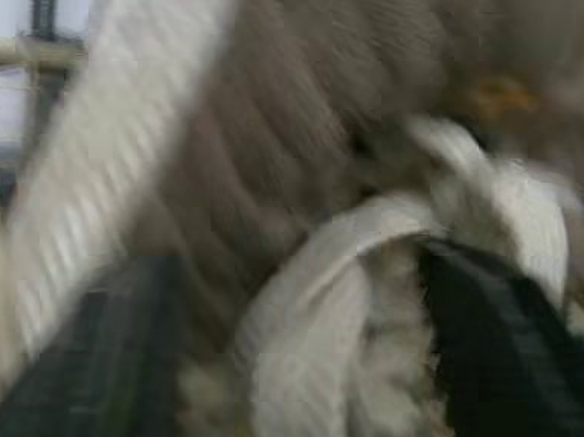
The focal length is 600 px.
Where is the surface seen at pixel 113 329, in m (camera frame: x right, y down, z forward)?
(-0.021, 0.013, 0.069)

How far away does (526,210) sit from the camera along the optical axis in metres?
0.108

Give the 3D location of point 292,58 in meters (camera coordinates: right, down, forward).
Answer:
(0.000, -0.025, 0.096)

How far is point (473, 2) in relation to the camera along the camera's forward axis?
4.17 inches

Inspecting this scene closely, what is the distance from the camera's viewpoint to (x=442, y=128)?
0.355 feet

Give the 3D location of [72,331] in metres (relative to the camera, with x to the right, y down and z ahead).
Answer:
(-0.025, 0.013, 0.068)

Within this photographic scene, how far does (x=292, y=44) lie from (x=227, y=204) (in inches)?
1.11

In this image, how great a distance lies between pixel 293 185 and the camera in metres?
0.103

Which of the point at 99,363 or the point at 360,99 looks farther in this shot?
the point at 360,99

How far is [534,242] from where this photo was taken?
106 mm

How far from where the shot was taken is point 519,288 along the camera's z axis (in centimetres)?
8.3

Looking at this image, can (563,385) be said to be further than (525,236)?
No

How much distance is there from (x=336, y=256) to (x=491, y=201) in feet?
0.091

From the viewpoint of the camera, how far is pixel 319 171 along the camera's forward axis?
0.103 m

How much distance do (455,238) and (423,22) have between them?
0.037 m

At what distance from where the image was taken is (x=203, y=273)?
105mm

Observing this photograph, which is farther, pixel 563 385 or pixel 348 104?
pixel 348 104

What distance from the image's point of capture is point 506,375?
0.244 ft

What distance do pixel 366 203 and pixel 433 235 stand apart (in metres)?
0.012

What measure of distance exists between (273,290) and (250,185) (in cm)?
1.8
